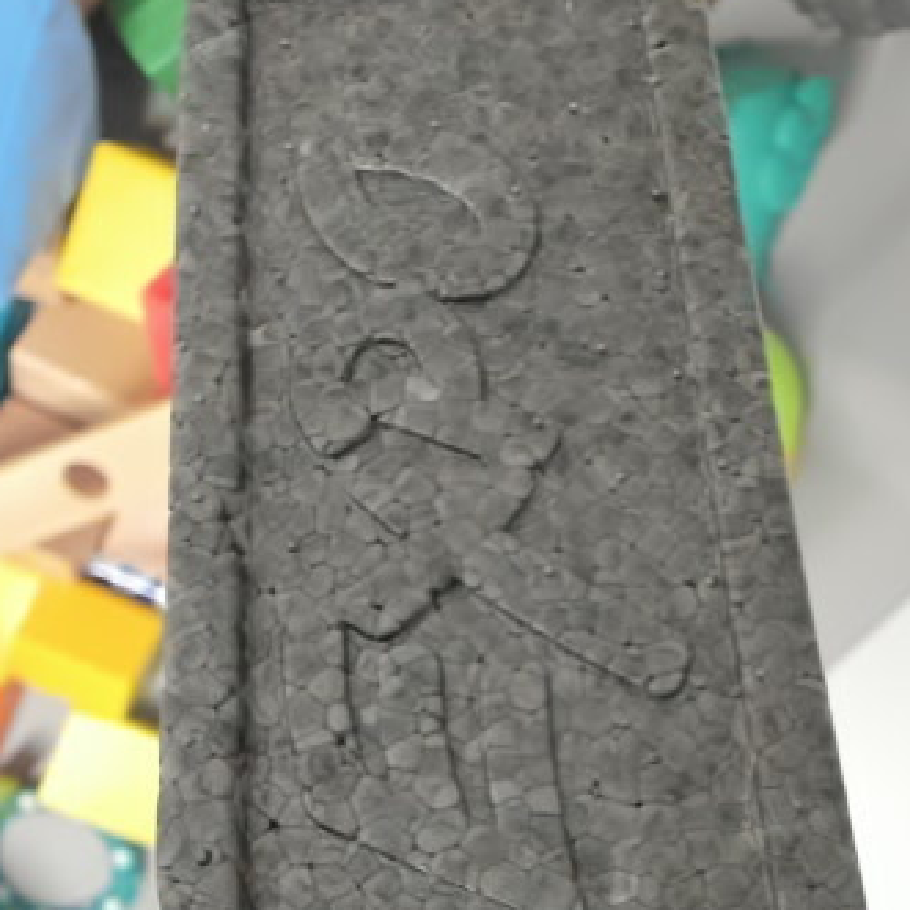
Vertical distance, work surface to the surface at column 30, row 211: 2.2 inches.
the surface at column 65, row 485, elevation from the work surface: 2.2 inches.
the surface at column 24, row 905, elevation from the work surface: 0.0 inches.
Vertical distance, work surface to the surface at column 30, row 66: 2.7 inches.
